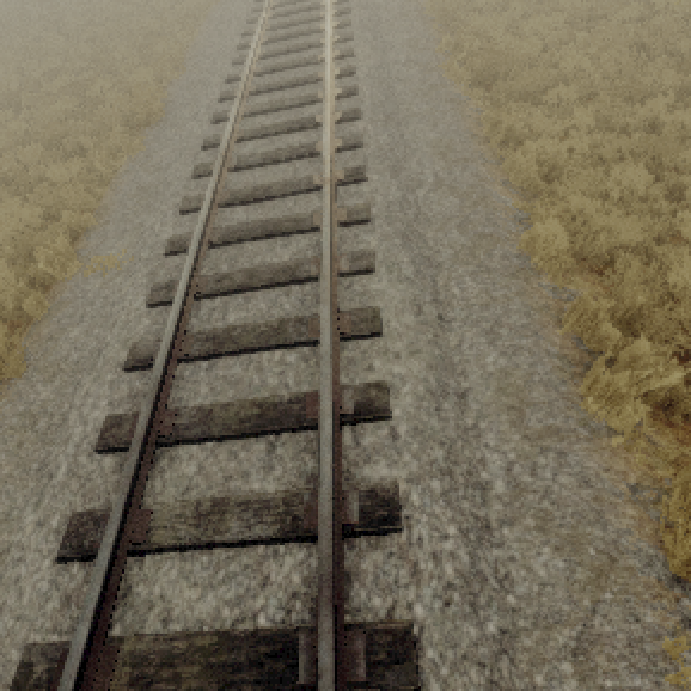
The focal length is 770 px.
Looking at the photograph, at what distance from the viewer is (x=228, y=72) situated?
47.9 ft

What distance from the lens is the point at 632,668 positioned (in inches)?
183

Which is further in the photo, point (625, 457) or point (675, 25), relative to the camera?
point (675, 25)

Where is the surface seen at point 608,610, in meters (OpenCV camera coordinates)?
(1.49, 1.51, 4.91)

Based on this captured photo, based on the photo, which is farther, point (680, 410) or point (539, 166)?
point (539, 166)

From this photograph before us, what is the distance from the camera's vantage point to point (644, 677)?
15.1 ft

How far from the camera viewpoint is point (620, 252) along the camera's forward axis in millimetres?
8382

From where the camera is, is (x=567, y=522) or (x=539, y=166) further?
(x=539, y=166)

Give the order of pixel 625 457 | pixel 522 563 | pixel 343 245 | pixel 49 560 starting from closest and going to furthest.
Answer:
pixel 522 563 < pixel 49 560 < pixel 625 457 < pixel 343 245

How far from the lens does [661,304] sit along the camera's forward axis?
7230 millimetres

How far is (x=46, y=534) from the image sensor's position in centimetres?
581

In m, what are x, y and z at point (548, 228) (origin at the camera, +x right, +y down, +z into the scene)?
(2.03, -1.24, 8.06)

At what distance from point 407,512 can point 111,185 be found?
27.8 feet

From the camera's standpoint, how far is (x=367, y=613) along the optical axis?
493 cm

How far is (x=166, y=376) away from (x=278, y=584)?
250 cm

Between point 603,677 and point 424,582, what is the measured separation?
106 cm

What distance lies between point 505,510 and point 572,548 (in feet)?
1.62

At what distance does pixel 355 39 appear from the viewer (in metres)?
14.7

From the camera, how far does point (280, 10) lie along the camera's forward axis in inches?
697

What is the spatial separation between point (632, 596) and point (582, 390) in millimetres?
1879

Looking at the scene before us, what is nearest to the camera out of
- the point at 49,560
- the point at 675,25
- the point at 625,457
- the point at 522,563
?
the point at 522,563

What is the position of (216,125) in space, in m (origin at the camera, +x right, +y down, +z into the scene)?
(-2.18, -3.70, 12.32)

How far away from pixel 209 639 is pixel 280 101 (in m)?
9.64
